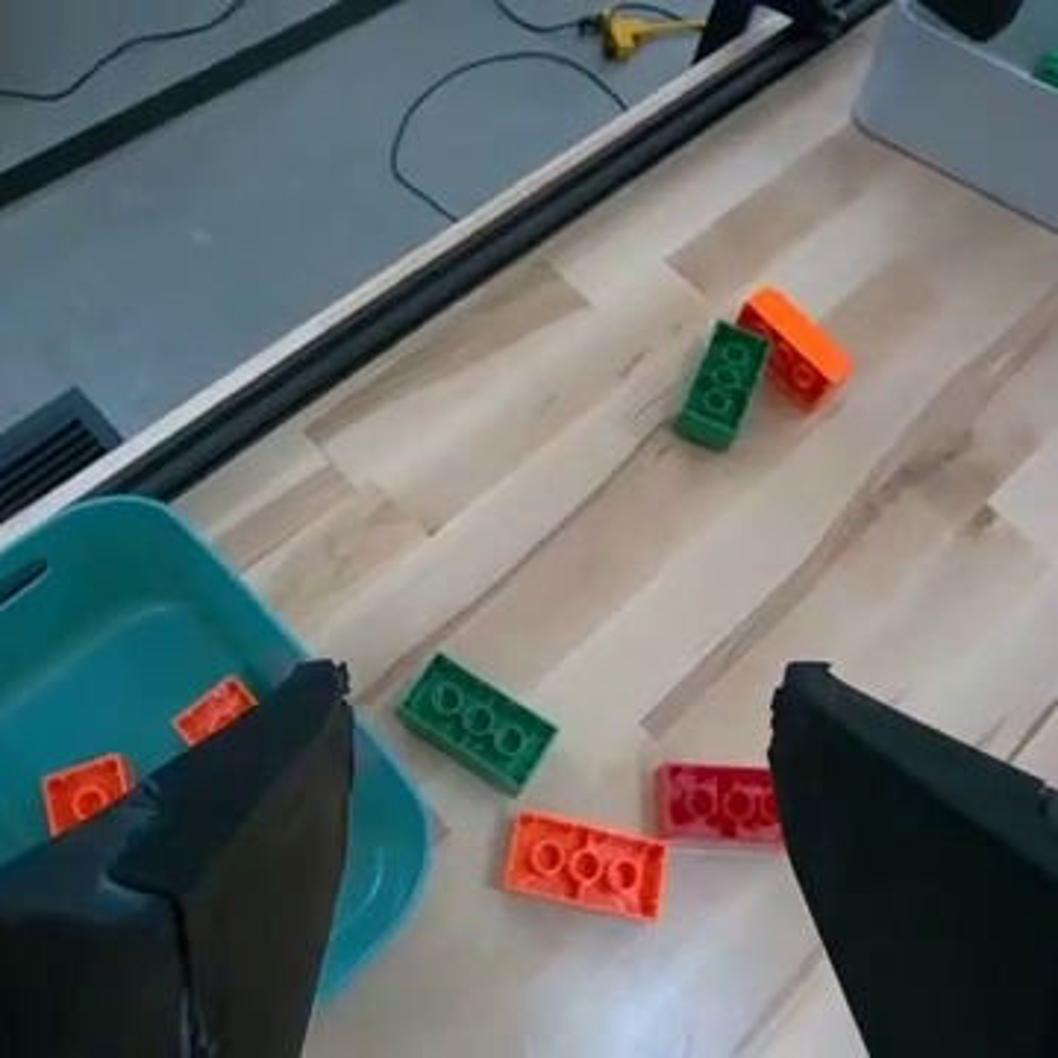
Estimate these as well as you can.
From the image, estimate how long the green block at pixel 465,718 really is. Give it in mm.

61 mm

